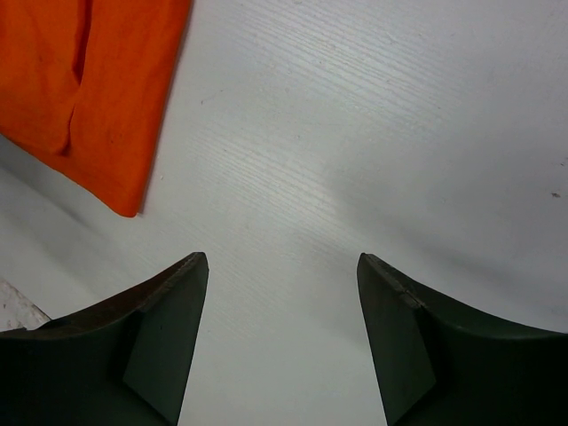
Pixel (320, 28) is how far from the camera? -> roughly 8.0 inches
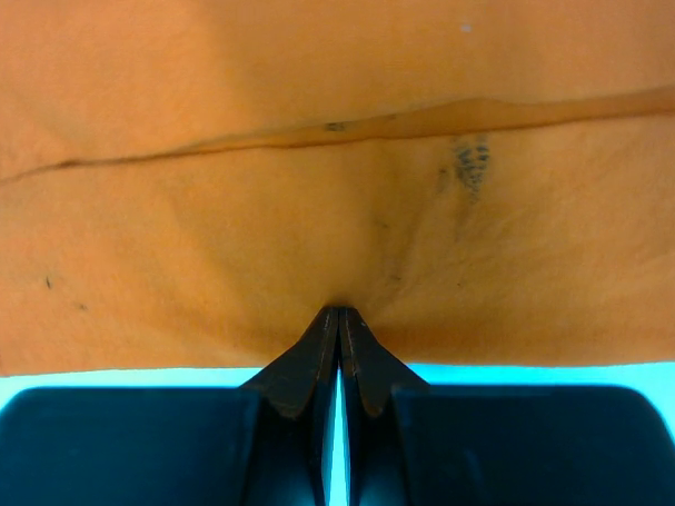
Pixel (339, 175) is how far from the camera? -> roughly 5.1 inches
